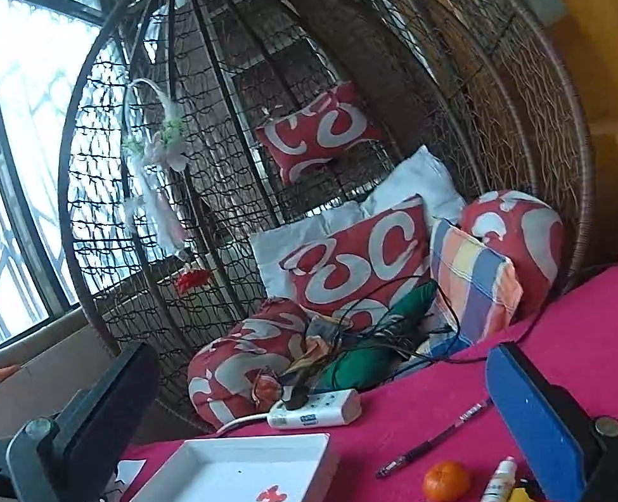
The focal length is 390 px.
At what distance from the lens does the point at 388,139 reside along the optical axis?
1030mm

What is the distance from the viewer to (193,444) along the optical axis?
504 millimetres

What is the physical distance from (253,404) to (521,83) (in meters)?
0.73

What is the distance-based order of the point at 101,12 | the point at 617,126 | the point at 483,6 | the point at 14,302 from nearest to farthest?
1. the point at 617,126
2. the point at 483,6
3. the point at 14,302
4. the point at 101,12

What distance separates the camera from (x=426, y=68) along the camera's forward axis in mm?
853

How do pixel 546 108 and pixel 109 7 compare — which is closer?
pixel 546 108

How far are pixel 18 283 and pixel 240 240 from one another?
0.66 metres

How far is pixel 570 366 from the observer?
33.0cm

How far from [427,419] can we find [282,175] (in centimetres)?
83.0

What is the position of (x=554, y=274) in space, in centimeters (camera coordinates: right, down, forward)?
(32.7, 3.6, 44.8)

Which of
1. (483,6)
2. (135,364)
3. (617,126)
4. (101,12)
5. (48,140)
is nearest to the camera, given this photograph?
(135,364)

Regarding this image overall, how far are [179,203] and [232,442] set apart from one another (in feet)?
2.34

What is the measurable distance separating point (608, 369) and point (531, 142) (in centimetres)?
48.8

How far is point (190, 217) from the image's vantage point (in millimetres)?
1020

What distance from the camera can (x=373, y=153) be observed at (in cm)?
110.5

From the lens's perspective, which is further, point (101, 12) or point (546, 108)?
point (101, 12)

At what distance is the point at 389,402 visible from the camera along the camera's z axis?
46.8 cm

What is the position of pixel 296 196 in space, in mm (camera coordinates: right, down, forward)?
(-36, -160, 1152)

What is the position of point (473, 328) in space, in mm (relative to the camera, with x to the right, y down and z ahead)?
(233, 112, 517)

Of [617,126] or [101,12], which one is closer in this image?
[617,126]

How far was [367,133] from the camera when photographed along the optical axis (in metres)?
1.00

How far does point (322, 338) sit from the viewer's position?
79.8cm

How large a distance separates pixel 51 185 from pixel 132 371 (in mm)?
1318
